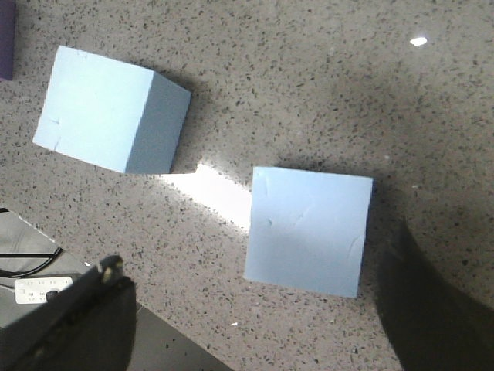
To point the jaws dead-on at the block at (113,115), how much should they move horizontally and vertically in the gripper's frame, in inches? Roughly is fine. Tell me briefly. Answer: You'd move 3 inches left and 1 inch up.
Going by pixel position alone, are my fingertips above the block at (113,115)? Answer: No.
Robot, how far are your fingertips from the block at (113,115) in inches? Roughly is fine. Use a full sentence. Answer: Distance from the claw tips to the block at (113,115) is estimated at 5 inches.
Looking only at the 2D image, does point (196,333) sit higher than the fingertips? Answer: No.
